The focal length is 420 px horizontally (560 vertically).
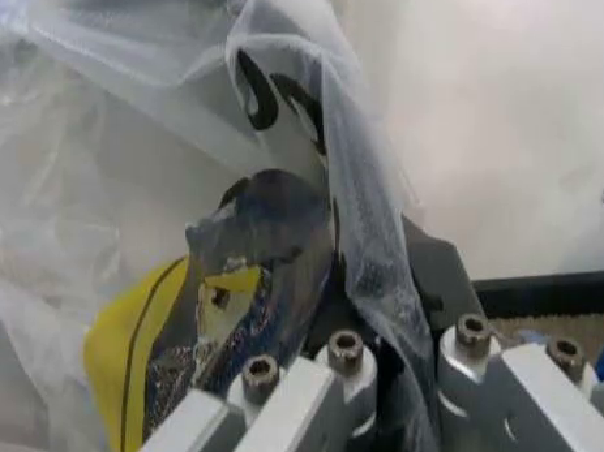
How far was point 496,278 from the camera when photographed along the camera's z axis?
0.482m

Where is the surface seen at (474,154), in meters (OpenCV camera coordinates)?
(0.164, -0.051, 0.396)

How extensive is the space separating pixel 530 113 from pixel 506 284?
0.172 metres

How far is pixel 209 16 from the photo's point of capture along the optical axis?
124 mm

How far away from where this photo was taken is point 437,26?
33.7cm

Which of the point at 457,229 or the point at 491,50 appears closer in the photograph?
the point at 491,50

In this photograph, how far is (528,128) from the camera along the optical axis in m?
0.378

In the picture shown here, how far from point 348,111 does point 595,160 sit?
39.9 centimetres

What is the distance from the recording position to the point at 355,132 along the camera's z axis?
0.337ft

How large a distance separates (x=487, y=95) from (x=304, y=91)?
1.009 ft

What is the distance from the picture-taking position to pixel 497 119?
0.376 m

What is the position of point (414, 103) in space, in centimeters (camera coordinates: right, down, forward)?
(10.0, -8.2, 37.3)

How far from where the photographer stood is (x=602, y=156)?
38.9 cm

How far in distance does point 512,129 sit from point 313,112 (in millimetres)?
333

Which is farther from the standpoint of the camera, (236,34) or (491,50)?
(491,50)

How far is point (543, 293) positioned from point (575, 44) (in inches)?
9.10

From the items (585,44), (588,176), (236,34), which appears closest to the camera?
(236,34)

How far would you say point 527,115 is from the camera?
1.222 feet

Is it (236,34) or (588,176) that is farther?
(588,176)

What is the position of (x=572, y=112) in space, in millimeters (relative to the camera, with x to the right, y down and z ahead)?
(244, -77, 368)

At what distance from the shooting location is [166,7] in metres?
0.125

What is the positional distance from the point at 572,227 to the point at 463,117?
0.171m

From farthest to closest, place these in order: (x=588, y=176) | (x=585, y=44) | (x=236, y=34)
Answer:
1. (x=588, y=176)
2. (x=585, y=44)
3. (x=236, y=34)
